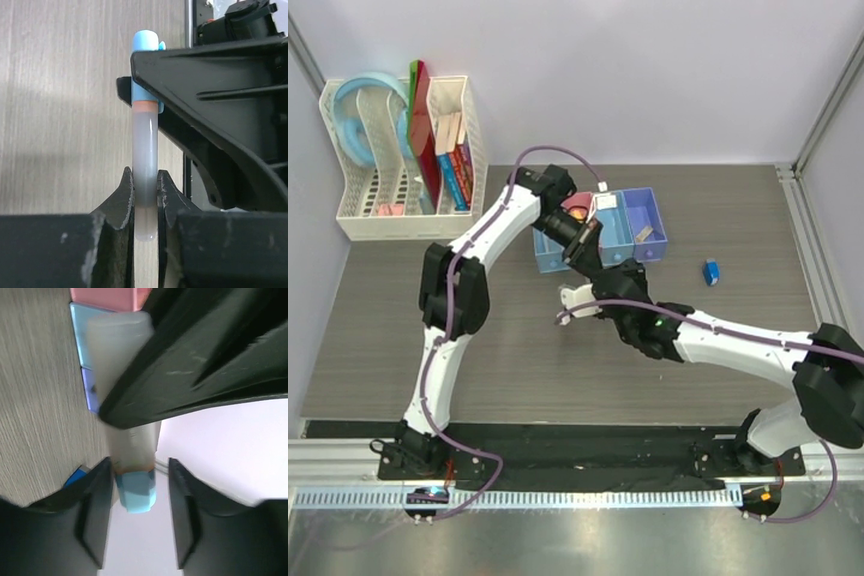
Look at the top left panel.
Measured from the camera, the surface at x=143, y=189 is 12.7 cm away.
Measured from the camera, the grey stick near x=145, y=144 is 12.7 cm away.
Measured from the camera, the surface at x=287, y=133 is 11.7 cm away.
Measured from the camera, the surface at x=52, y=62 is 26.4 cm away.
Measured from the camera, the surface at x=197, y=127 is 11.9 cm away.
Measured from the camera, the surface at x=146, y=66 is 11.3 cm away.
